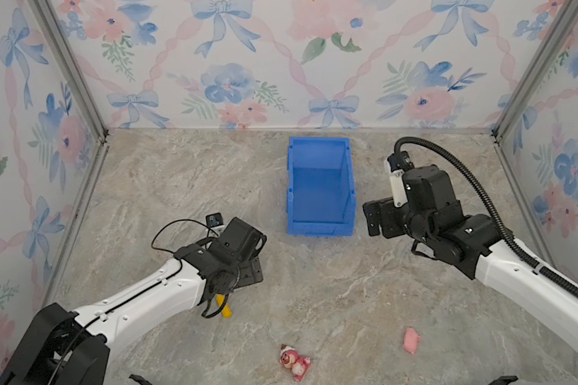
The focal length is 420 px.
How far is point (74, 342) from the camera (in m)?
0.463
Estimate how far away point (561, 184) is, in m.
1.010
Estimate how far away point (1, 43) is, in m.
0.829
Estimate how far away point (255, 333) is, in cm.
86.4
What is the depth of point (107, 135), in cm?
125.0
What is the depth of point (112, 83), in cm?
113.3
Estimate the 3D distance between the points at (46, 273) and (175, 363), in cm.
40.3
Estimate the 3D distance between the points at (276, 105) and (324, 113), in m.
0.144
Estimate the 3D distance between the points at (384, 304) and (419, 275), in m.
0.112
